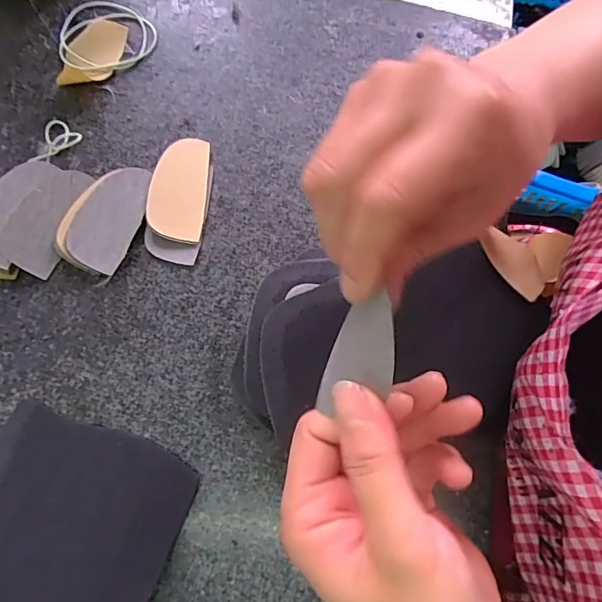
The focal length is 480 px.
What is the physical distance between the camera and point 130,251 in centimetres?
29.7

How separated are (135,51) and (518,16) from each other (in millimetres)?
901

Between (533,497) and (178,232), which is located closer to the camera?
(533,497)

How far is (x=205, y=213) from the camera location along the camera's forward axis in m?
0.304

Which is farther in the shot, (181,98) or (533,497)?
(181,98)

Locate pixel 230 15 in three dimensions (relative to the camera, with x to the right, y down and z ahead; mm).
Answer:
(-51, -207, 345)

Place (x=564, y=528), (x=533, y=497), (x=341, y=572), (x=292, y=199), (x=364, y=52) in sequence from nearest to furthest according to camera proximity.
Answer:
(x=341, y=572), (x=564, y=528), (x=533, y=497), (x=292, y=199), (x=364, y=52)

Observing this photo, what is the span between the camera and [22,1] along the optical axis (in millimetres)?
337

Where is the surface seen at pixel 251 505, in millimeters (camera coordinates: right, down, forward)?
(-27, 114, 266)

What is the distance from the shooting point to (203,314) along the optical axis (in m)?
0.291

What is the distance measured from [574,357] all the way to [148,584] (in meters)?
0.237

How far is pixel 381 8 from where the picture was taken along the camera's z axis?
14.05 inches

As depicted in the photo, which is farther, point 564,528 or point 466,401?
point 564,528

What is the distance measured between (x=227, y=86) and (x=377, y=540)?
29.6cm

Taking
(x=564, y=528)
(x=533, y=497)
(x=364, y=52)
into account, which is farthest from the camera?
(x=364, y=52)

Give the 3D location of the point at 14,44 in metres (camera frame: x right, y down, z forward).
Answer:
(-0.199, -0.178, 0.330)

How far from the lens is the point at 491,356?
0.291 m

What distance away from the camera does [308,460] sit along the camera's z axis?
199 millimetres

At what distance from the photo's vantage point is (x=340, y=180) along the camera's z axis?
0.546ft

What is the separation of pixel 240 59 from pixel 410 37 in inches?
5.00

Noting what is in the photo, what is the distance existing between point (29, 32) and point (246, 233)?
21.3 centimetres

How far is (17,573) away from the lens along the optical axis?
23.6cm

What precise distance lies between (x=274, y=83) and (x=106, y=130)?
11.9cm
